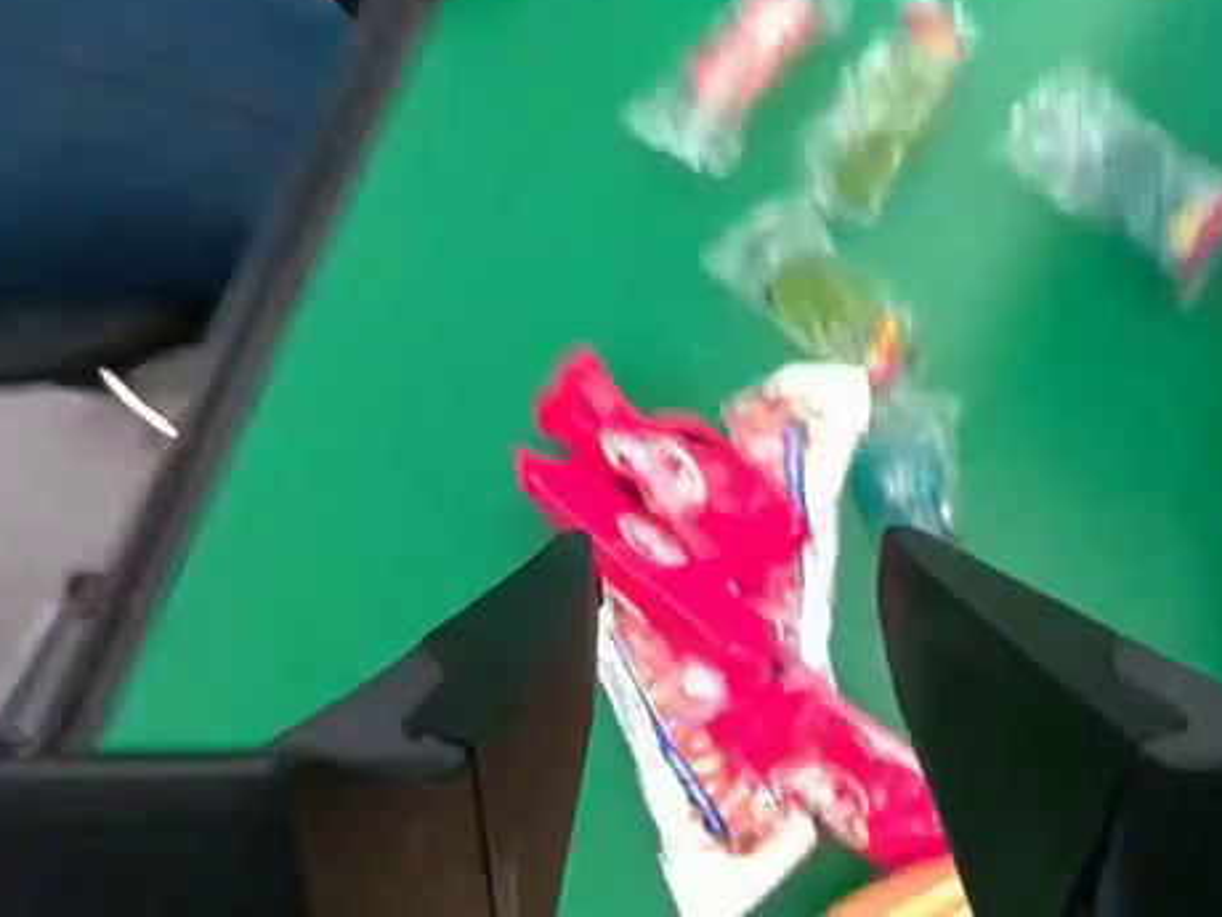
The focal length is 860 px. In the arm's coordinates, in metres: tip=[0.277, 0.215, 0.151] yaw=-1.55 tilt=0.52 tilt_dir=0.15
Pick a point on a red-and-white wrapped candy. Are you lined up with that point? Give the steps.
Red-and-white wrapped candy: pixel (710, 572)
Going straight down, the gripper lands at: (729, 577)
Gap right in the picture ≈ -0.005 m
Gap up in the picture ≈ 0.001 m
Picture right, in the arm's axes = (cos(yaw), sin(yaw)) = (cos(-1.55), sin(-1.55)) = (0.021, -1.000)
Picture up, in the arm's axes = (-sin(yaw), cos(yaw)) = (1.000, 0.021)
Move = gap right × picture right + gap up × picture up = -0.005 × (0.021, -1.000) + 0.001 × (1.000, 0.021) = (0.001, 0.005) m
Target = tip + move = (0.277, 0.215) + (0.001, 0.005) = (0.278, 0.220) m
Distance to move = √(0.001² + 0.005²) = 0.005 m
Lined up (within 0.02 m)? 0.005 < 0.02, so yes
